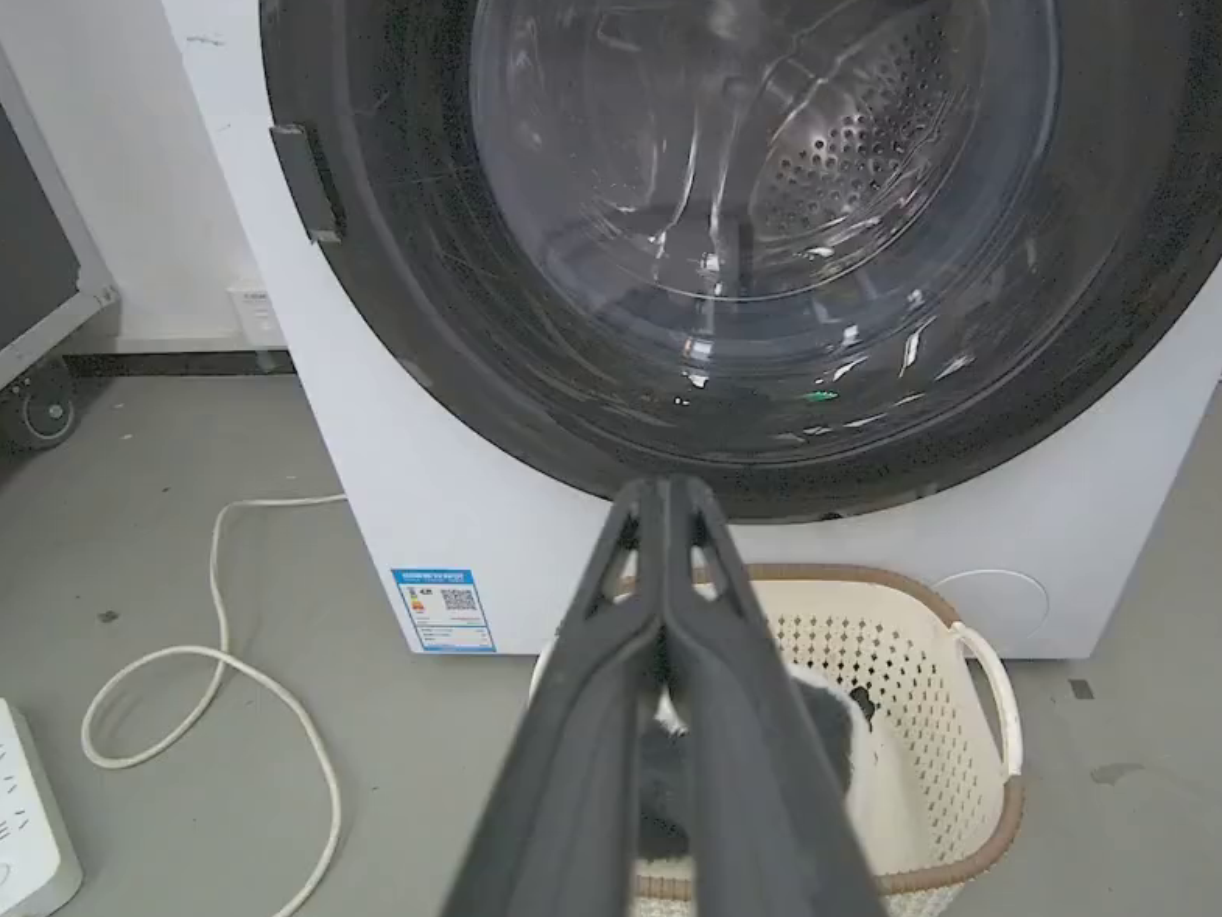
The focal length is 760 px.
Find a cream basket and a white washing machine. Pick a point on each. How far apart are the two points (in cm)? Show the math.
Cream basket: at (860, 621), depth: about 60.3 cm
White washing machine: at (763, 201), depth: about 46.6 cm
Gap across the image: about 30.1 cm
Depth gap = 60.3 - 46.6 = 13.7 cm
Total distance = sqrt(gap across the image^2 + depth gap^2) = sqrt(30.1^2 + 13.7^2) = 33.1 cm
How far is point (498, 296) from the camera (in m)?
0.454
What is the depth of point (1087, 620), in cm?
63.0
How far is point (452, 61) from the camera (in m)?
0.396
